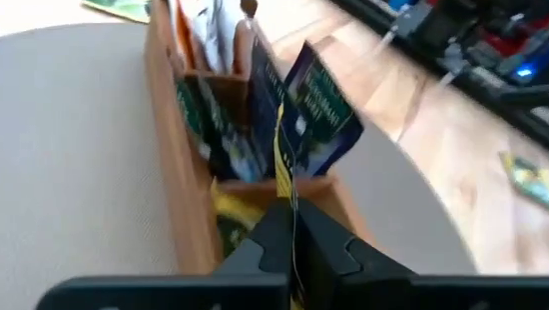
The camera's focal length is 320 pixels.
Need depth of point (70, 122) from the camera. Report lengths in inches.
7.1
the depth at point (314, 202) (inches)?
6.7
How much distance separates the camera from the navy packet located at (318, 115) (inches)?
6.7
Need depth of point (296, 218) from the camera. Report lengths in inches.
3.4
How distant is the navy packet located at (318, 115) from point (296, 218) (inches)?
3.6
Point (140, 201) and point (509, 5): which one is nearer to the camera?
point (140, 201)
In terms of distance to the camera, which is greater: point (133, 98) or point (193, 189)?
point (133, 98)
